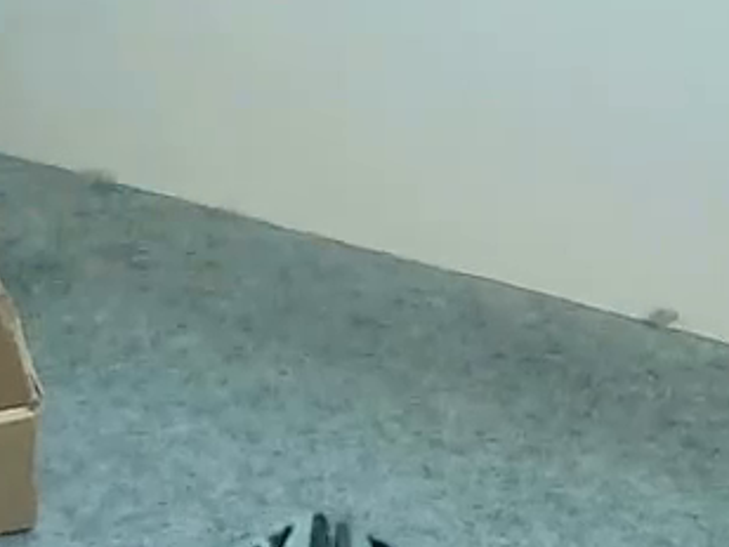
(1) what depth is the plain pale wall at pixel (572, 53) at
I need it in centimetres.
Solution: 43.0 cm.
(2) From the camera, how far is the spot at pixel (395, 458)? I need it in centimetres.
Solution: 35.3 cm.
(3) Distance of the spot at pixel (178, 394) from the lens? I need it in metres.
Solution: 0.370 m.
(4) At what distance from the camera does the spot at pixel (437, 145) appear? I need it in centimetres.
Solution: 46.1 cm.
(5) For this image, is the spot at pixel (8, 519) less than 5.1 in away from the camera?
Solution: Nope.
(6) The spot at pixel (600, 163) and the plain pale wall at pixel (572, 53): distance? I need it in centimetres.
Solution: 4.7 cm.
